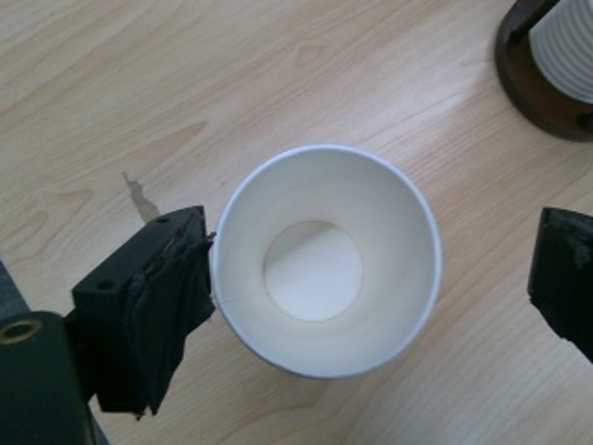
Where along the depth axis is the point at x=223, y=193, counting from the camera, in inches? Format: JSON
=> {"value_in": 8.9}
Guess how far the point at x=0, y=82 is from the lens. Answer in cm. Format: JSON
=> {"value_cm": 23.7}
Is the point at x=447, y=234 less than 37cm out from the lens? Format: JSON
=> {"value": true}
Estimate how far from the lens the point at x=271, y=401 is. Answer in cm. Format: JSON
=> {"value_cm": 20.6}
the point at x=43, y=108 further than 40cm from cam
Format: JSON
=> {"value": false}
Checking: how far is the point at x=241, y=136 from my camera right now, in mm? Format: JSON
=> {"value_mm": 232}
